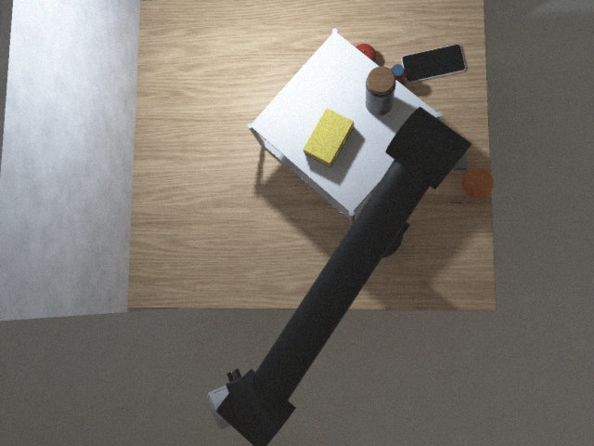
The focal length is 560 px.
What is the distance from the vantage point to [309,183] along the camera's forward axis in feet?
4.763

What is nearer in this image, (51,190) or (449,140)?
(449,140)

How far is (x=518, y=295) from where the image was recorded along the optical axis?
2117 mm

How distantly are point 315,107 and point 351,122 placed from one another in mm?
105

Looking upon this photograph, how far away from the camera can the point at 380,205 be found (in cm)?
87.7

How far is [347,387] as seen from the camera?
2146 mm

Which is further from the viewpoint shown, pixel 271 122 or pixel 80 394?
pixel 80 394

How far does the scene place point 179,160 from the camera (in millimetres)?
1515

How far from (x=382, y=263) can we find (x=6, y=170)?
34.18 inches

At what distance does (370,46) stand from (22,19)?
2.650 feet

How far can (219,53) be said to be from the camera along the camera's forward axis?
1.541 m

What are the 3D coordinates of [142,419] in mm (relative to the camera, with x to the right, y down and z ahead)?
(-611, 776, 2221)

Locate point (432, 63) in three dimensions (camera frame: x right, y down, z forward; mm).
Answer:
(351, -414, 1460)

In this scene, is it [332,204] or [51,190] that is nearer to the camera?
[51,190]

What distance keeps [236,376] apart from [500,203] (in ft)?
4.741

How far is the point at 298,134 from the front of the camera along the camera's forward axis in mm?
1298

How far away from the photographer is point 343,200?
1266 millimetres
